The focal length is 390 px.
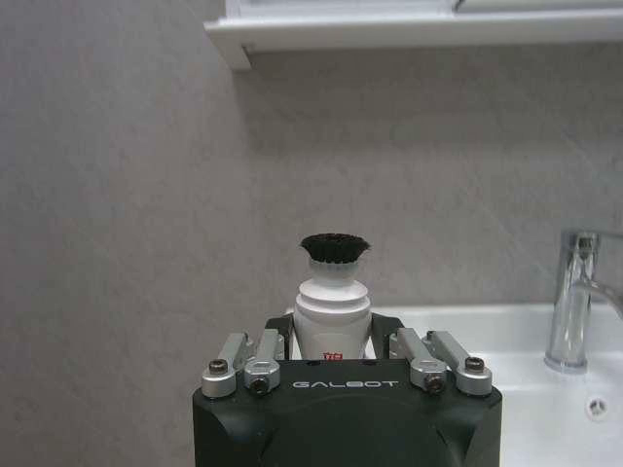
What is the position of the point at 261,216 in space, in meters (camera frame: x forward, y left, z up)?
(0.590, 0.080, 0.034)

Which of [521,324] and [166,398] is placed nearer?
[521,324]

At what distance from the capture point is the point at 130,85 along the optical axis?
1.895 feet

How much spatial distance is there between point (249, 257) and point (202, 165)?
0.518ft

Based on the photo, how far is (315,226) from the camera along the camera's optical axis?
58.8cm

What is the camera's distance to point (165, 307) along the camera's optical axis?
613 mm

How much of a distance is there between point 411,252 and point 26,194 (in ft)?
2.008

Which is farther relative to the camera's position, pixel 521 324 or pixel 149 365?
pixel 149 365

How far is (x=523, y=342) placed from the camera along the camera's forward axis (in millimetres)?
564

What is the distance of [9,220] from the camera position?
1.988 feet

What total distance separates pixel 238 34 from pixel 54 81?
336mm

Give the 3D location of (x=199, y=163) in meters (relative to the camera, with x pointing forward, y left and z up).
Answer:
(0.586, 0.175, 0.115)

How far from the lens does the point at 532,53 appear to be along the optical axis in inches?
21.66

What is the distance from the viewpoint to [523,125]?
1.843ft

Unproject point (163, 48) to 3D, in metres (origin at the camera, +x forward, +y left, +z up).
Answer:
(0.571, 0.226, 0.287)

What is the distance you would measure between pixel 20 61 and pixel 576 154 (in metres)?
0.852

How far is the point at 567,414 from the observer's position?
47.0 centimetres

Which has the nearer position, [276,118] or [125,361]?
[276,118]

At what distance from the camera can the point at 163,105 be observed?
1.899 ft

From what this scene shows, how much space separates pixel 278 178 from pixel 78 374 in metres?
0.467

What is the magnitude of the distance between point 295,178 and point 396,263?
0.663 ft
